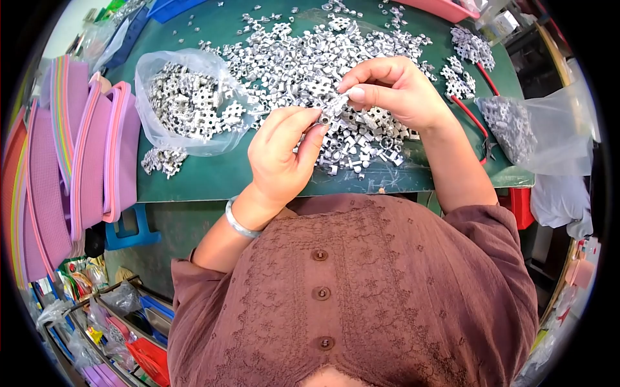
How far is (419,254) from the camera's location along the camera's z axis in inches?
5.93

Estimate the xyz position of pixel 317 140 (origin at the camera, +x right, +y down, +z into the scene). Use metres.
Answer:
(0.014, -0.052, 0.191)

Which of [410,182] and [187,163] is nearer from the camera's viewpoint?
[410,182]

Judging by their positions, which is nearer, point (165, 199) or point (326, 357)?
point (326, 357)

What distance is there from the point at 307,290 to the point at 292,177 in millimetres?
105

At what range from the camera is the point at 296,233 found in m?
0.198

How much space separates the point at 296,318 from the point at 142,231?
139.2 cm

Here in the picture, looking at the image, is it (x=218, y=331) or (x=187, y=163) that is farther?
(x=187, y=163)

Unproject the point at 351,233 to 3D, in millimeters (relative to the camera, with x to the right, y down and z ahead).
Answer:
(47, 39, 185)

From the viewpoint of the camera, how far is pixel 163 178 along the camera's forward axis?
1.066ft

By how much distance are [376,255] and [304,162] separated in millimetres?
112

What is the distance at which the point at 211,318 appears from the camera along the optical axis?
16.0cm

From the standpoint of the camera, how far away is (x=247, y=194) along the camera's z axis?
231 mm

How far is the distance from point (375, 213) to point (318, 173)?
11.7cm

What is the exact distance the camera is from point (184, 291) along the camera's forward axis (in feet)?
0.637

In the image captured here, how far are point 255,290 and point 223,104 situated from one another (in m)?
0.291

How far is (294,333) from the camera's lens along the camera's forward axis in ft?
0.422

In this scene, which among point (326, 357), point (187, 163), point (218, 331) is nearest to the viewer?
point (326, 357)

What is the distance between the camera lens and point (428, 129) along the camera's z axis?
0.174 meters

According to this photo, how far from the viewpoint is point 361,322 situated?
4.95 inches

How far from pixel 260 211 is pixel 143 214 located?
4.078 ft

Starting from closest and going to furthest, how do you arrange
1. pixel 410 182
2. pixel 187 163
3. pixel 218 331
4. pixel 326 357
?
pixel 326 357
pixel 218 331
pixel 410 182
pixel 187 163

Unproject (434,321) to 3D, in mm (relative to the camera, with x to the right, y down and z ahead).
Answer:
(104, 102, 106)
